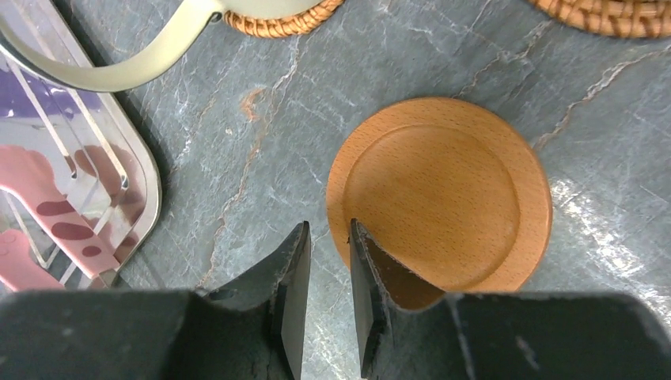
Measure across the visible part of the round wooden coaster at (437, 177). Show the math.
Real span ≈ 8.5 cm
Opposite edges: (332, 165), (551, 220)
Span in pixels = √((551 − 332)² + (220 − 165)²) = 226 px
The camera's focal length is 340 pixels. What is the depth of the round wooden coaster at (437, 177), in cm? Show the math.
Distance from the camera = focal length × real span ÷ span in pixels = 340 × 8.5 ÷ 226 = 12.8 cm
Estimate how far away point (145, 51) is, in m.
0.144
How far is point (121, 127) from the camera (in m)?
0.212
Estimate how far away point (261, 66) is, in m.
0.173
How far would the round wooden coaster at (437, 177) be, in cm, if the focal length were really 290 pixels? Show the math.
Distance from the camera = focal length × real span ÷ span in pixels = 290 × 8.5 ÷ 226 = 10.9 cm
